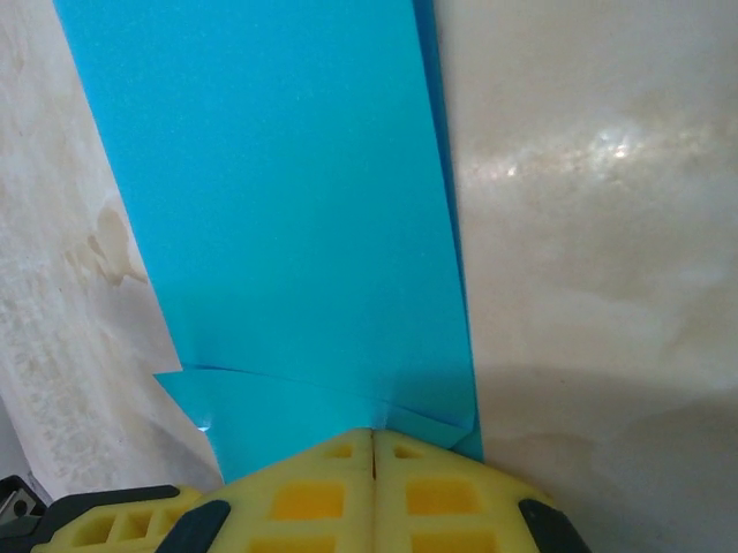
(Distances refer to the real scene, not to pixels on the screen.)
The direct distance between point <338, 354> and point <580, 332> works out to 5.1 centimetres.
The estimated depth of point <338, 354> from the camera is 9.5 centimetres.
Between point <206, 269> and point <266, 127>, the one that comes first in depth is point <266, 127>.
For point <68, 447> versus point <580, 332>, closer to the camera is point <580, 332>.
